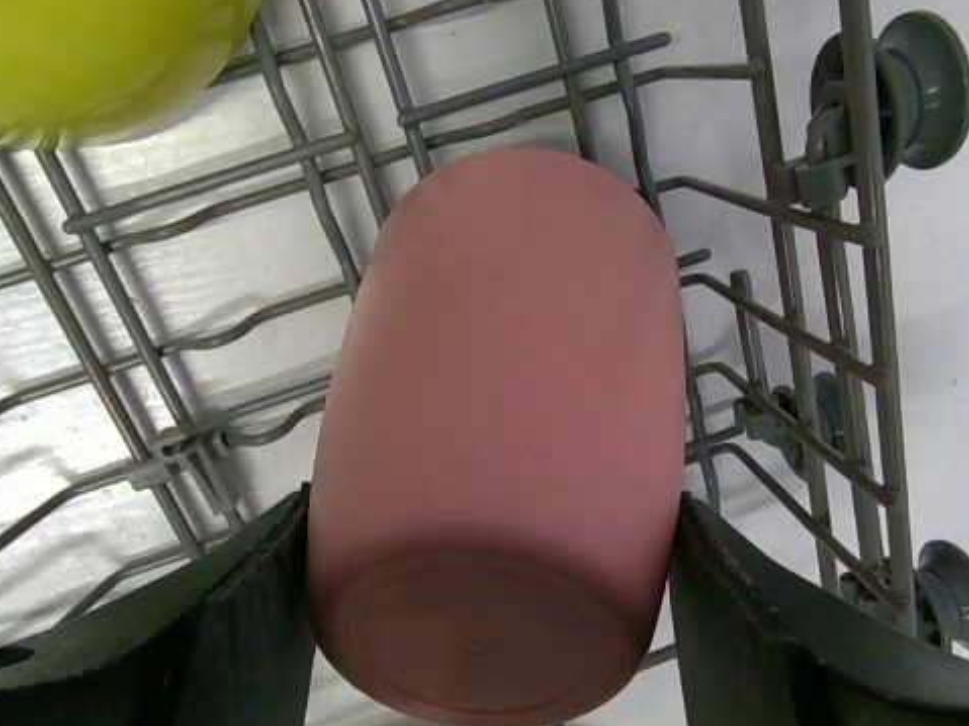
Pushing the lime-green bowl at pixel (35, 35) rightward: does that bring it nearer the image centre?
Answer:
yes
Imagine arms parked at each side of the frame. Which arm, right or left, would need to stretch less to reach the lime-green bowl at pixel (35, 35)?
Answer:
left
